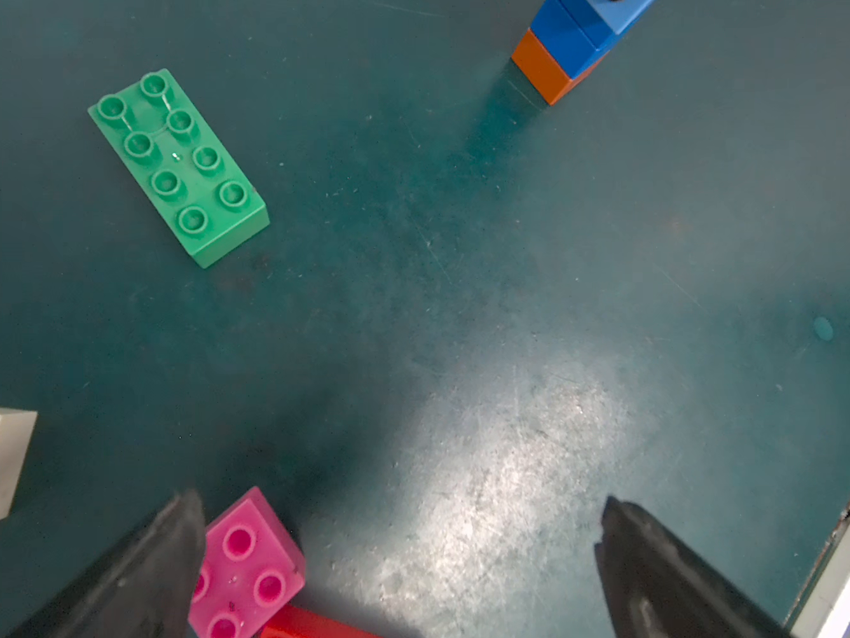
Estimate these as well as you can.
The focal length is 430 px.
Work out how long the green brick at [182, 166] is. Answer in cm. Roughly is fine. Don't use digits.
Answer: seven centimetres
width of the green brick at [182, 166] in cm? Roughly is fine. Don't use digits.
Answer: three centimetres
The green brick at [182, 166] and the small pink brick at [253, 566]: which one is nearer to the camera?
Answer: the small pink brick
